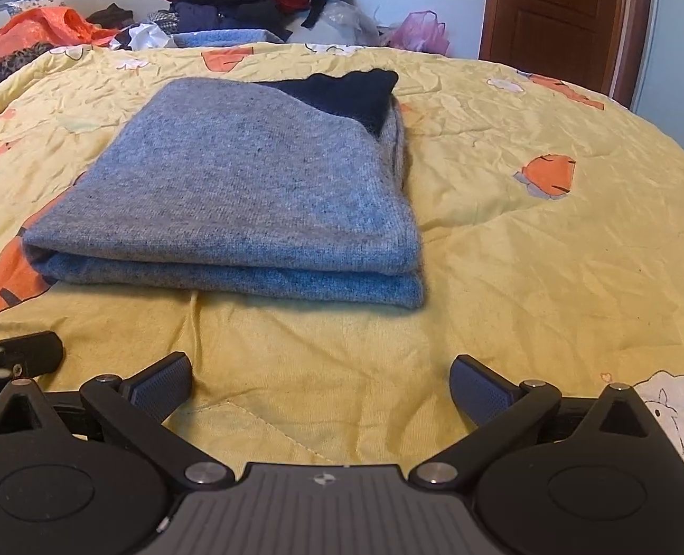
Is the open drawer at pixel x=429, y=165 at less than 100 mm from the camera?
Open drawer not found.

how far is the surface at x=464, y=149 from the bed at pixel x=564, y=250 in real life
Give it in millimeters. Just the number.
143

